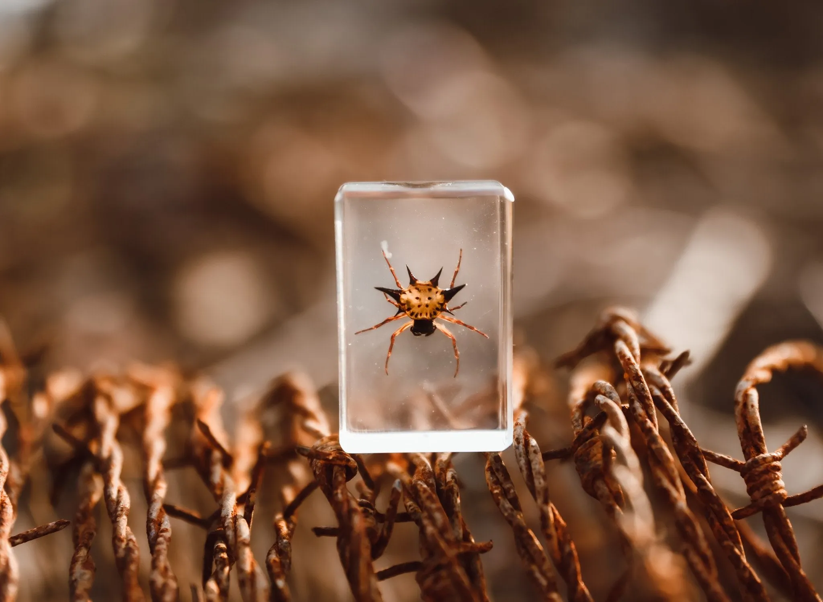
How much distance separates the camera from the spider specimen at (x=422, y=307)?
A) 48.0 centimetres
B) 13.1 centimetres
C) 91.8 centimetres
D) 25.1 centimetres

B

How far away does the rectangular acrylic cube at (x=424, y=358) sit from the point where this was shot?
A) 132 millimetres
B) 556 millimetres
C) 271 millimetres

A

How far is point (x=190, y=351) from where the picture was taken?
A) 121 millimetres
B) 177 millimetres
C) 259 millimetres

B

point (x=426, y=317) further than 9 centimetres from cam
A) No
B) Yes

B

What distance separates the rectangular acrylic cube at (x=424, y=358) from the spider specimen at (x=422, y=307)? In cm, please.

0.9 centimetres

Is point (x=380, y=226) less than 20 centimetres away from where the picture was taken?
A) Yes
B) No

A

